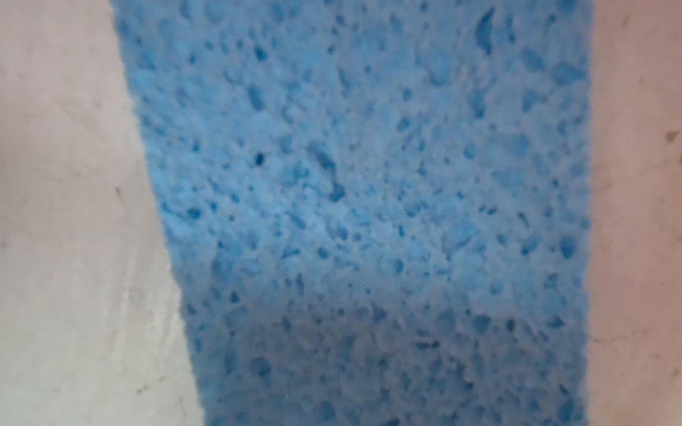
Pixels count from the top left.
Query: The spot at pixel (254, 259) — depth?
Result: 0.073 m
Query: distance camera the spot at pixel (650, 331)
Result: 0.080 m
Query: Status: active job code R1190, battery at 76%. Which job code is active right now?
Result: The active job code is R1190.
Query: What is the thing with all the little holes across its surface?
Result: It looks like a sponge.
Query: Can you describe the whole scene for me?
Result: A blue, porous sponge runs from the top to the bottom of the view, with its lower part in shadow. It lies against a pale, off-white surface that has a few dark specks and scuffs. The picture is a little blurry, and no other objects stand out.
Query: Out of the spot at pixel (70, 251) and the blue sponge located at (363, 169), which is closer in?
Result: the blue sponge located at (363, 169)
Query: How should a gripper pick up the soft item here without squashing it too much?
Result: Close gently on its two opposite side edges and stop once it is held, since it looks soft and easy to compress.
